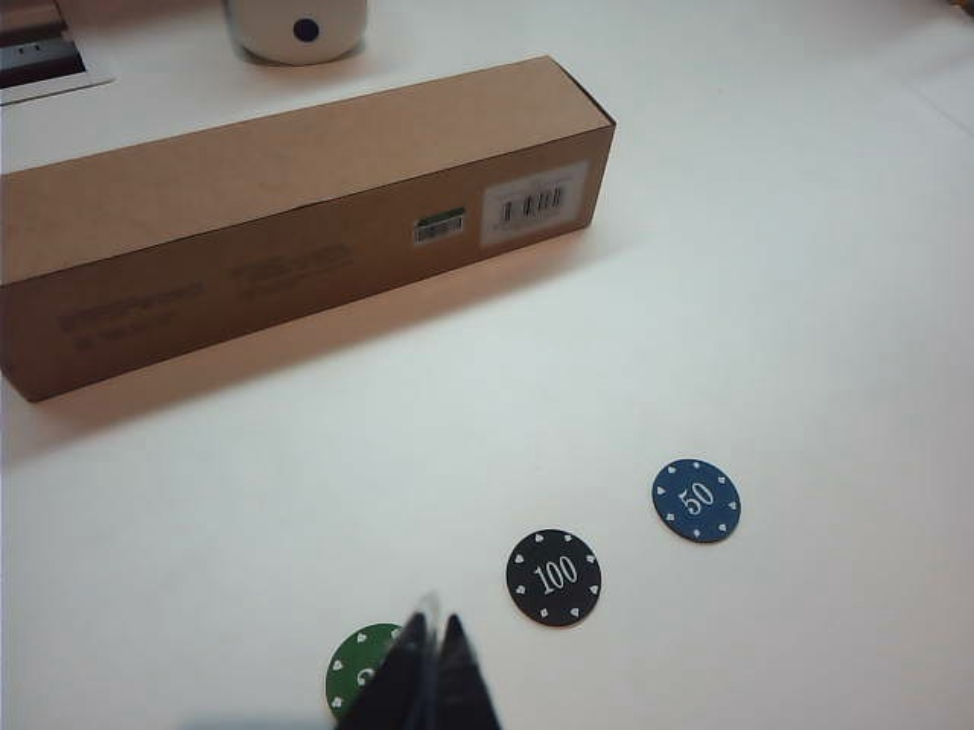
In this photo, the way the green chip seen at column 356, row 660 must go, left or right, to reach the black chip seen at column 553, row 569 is right.
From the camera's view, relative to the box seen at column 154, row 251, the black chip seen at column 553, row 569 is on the right.
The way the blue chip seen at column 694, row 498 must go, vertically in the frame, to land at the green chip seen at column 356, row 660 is down.
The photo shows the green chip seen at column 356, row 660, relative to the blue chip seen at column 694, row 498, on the left.
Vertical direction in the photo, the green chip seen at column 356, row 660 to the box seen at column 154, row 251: up.
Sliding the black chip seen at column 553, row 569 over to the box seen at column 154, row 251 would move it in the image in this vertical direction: up.
